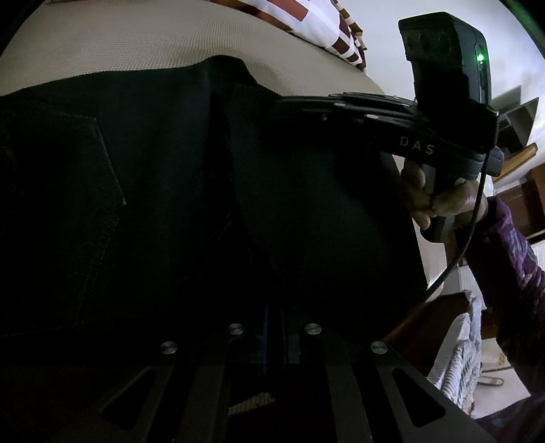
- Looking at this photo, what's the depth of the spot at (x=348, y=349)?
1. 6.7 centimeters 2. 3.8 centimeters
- 1. 6.7 centimeters
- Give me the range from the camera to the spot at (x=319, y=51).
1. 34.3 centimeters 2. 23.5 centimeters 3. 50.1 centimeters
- 1. 34.3 centimeters
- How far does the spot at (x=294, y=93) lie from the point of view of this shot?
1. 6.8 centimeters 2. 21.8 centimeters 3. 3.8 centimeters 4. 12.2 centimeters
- 2. 21.8 centimeters
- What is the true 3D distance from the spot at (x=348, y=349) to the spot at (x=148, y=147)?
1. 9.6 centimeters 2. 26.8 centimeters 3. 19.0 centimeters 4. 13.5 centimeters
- 4. 13.5 centimeters
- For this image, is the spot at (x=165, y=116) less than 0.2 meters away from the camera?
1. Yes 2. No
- 1. Yes
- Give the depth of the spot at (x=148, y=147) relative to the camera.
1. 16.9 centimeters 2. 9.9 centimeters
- 2. 9.9 centimeters
